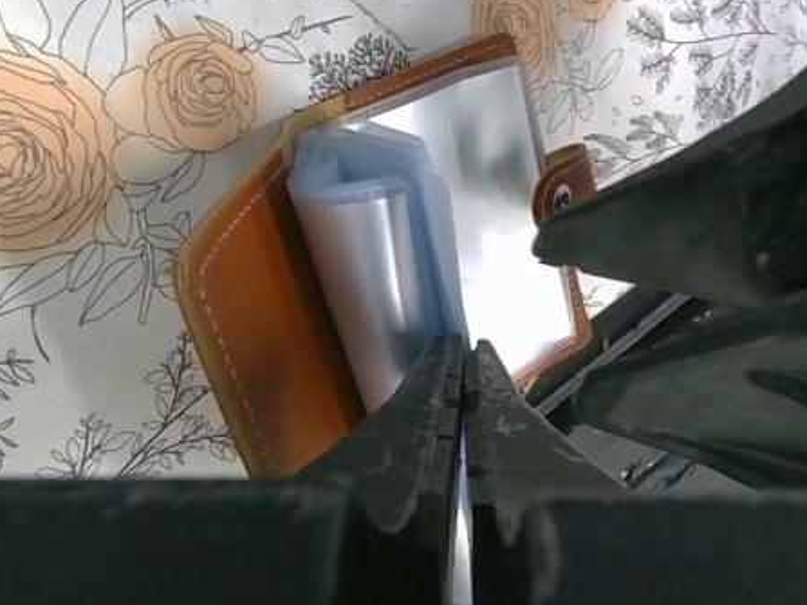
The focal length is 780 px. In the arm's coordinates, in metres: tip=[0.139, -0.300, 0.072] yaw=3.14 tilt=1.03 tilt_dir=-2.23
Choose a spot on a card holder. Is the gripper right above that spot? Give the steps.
Card holder: at (246, 280)
Spot straight below the gripper: (287, 310)
Offset right in the picture: about -0.029 m
Offset up in the picture: about 0.015 m
Picture right, in the arm's axes = (cos(yaw), sin(yaw)) = (cos(3.14), sin(3.14)) = (-1.000, 0.002)
Picture up, in the arm's axes = (-sin(yaw), cos(yaw)) = (-0.002, -1.000)
Move = offset right * picture right + offset up * picture up = -0.029 * (-1.000, 0.002) + 0.015 * (-0.002, -1.000) = (0.029, -0.015) m
Goal = tip + move = (0.139, -0.300) + (0.029, -0.015) = (0.168, -0.315) m
Distance to move = sqrt(0.029^2 + (-0.015)^2) = 0.033 m
Lined up (within 0.02 m)? 0.033 >= 0.02, so no
